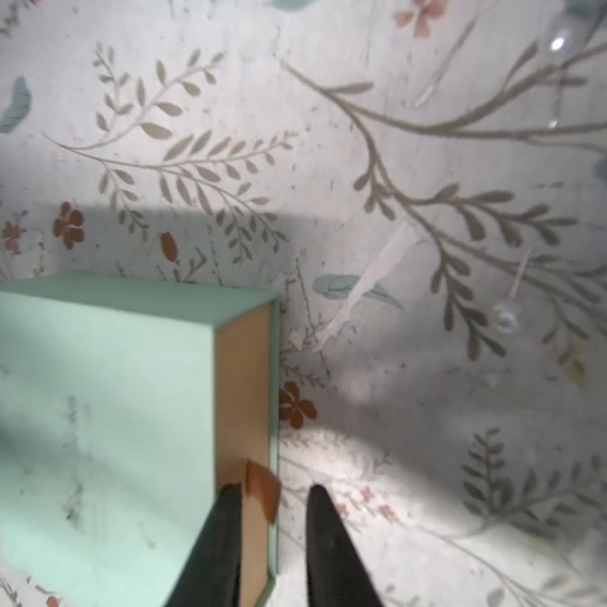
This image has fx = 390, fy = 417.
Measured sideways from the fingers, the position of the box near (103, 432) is 47 mm left.
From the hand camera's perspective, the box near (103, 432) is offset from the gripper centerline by 10 mm up.
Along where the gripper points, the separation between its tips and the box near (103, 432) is 13 mm.
